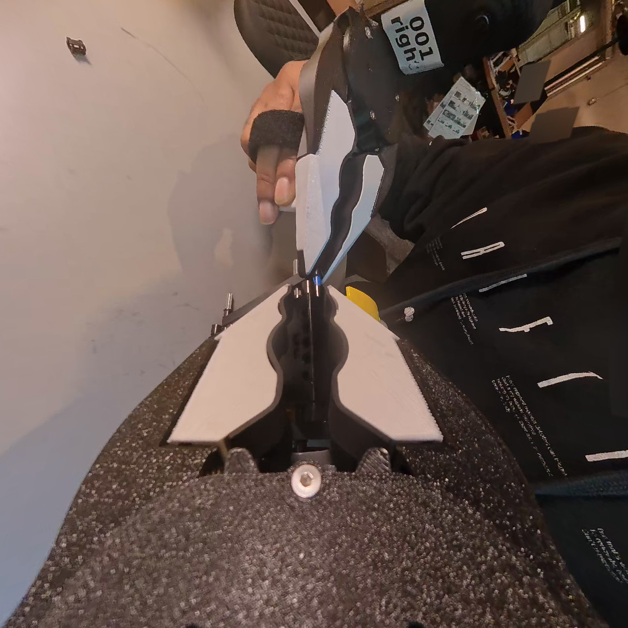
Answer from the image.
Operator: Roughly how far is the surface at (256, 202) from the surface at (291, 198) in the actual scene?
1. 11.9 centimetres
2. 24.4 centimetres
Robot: 1
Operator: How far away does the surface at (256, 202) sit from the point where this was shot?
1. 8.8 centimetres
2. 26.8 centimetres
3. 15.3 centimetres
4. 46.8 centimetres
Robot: 2
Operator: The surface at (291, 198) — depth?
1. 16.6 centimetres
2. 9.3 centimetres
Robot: 1
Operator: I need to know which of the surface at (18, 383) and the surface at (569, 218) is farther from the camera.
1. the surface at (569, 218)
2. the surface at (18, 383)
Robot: 1
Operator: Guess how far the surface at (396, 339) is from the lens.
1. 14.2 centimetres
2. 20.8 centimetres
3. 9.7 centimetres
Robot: 3
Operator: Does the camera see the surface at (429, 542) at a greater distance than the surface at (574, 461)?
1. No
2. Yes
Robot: 1
